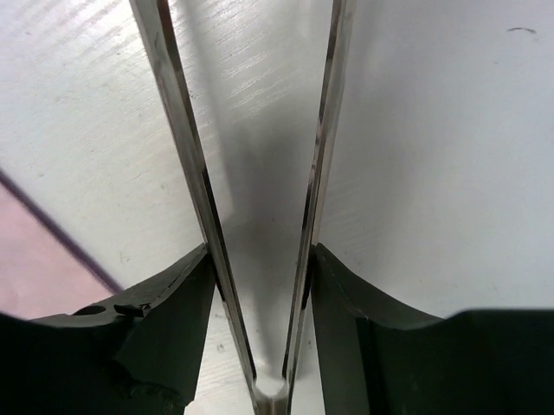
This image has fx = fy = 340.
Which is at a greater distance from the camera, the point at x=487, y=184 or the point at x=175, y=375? The point at x=487, y=184 is further away.
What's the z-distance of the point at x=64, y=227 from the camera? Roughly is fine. Approximately 15 cm.
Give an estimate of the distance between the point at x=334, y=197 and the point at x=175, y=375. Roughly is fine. The distance is about 9 cm.
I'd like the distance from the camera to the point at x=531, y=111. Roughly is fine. 12 cm from the camera.
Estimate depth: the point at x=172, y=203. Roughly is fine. Approximately 14 cm.
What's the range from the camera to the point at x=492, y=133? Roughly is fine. Its depth is about 13 cm.
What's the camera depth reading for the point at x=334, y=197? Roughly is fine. It's about 14 cm away.
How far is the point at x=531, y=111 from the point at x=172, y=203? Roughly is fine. Roughly 14 cm.
